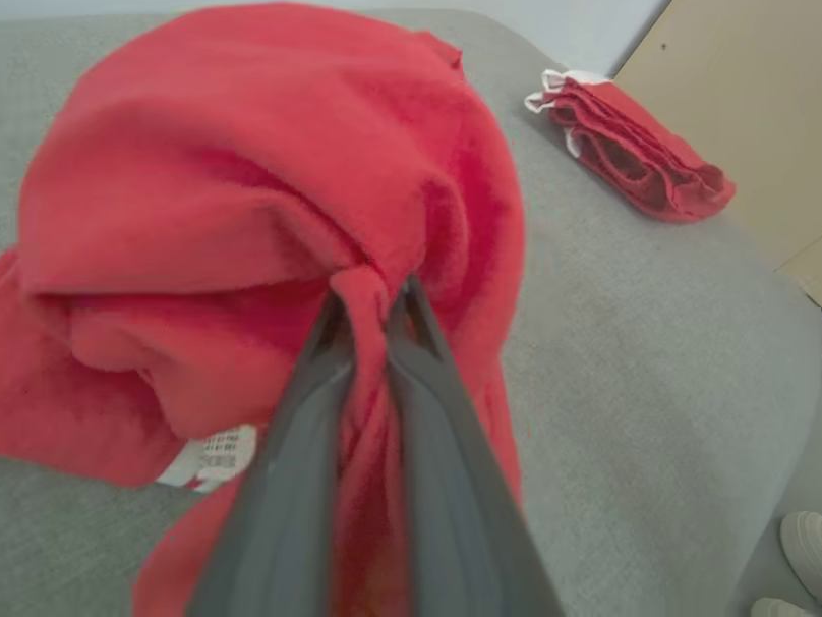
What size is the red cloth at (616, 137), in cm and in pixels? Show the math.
Physical size ≈ 14.2 cm
Opposite edges: (558, 90), (711, 215)
Size in the image = √((711 - 558)² + (215 - 90)²) = 198 px
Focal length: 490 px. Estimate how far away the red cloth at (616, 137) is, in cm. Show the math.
Distance = focal length · physical size / size in the image = 490 · 14.2 / 198 = 35.1 cm
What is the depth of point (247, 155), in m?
0.090
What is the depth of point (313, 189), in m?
0.087
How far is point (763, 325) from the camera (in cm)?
37.3
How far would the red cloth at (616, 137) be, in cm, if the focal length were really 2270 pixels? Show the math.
Distance = focal length · physical size / size in the image = 2270 · 14.2 / 198 = 162.8 cm
